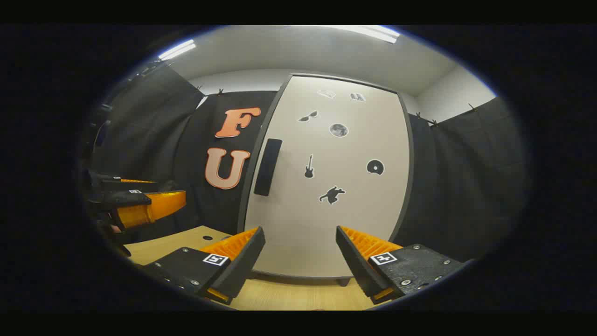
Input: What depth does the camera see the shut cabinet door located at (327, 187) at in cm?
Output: 31.0 cm
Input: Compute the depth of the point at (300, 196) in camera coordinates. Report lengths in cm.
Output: 31.0 cm
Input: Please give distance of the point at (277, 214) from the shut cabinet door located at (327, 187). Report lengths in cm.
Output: 12.6 cm
